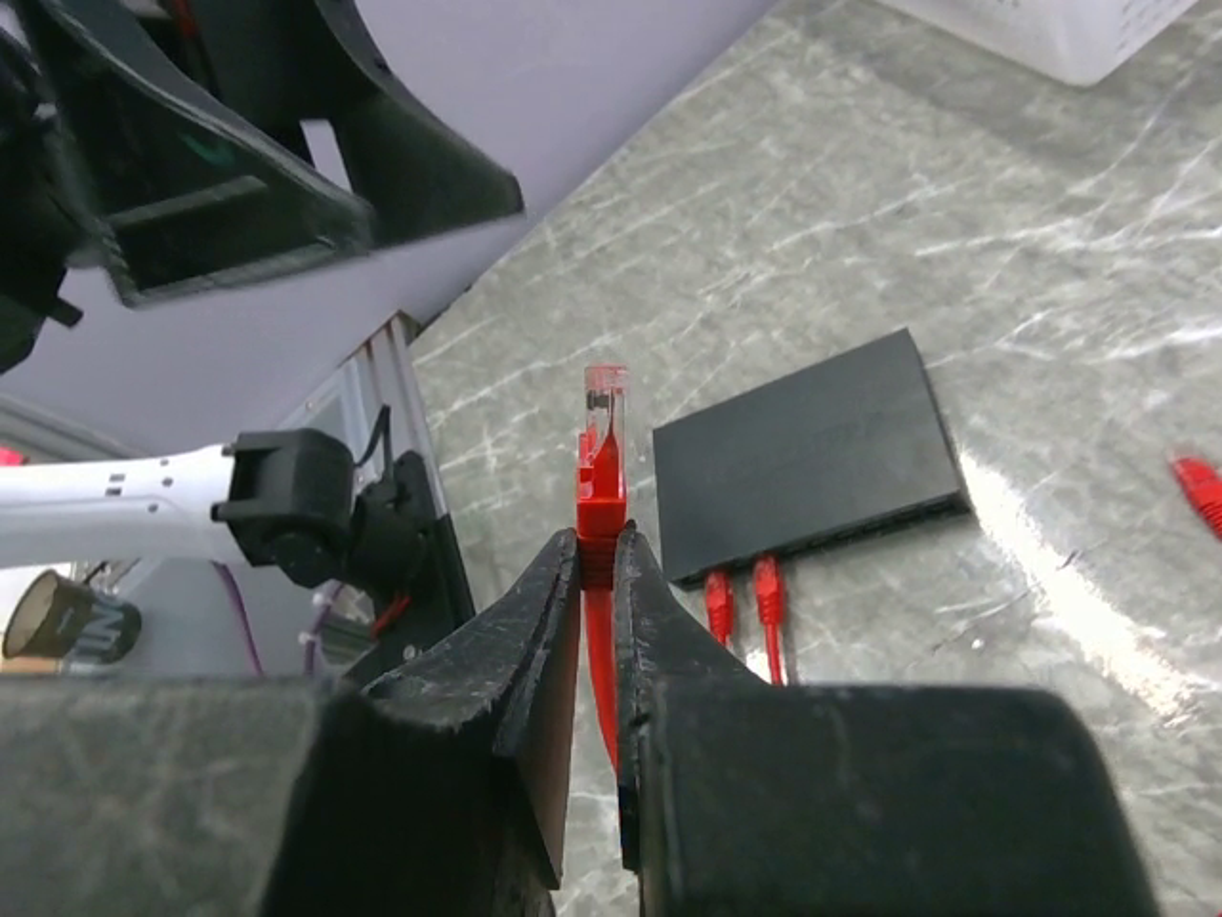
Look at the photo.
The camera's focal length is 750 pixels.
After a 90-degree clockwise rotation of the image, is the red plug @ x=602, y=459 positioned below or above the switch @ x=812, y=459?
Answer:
Above
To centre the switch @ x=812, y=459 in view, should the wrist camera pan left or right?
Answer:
Right
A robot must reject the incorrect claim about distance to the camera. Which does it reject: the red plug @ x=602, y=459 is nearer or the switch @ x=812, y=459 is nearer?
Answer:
The switch is nearer
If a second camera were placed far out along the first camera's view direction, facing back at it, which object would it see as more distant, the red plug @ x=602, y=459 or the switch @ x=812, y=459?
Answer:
The red plug
